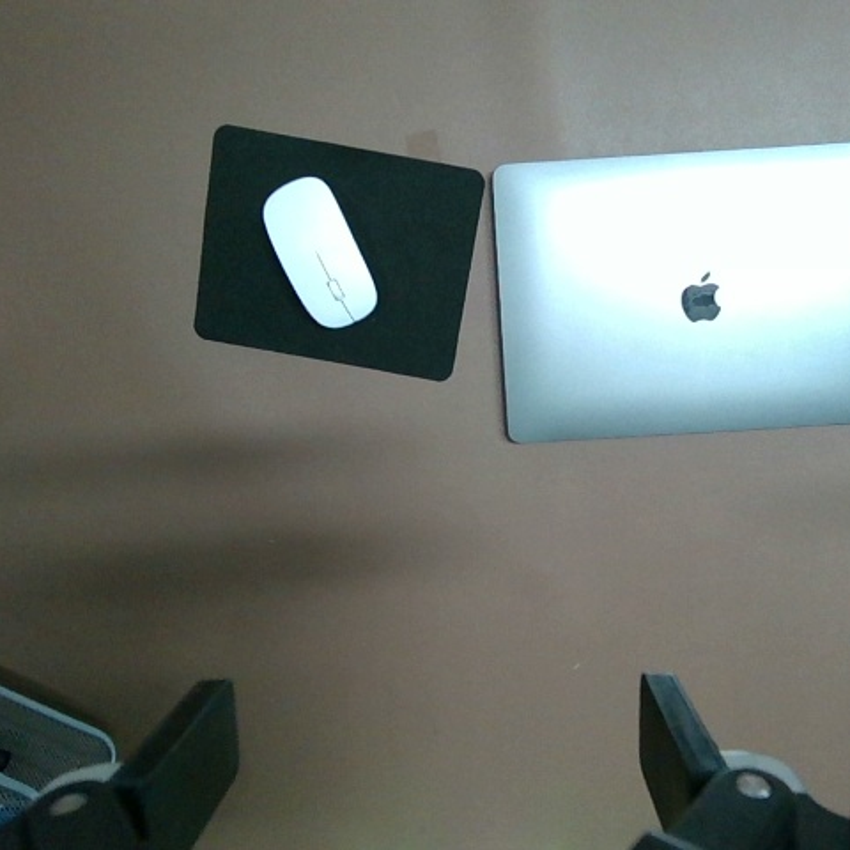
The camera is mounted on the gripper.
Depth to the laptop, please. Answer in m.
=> 0.524
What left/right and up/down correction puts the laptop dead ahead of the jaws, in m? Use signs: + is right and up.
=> [0.163, 0.137]
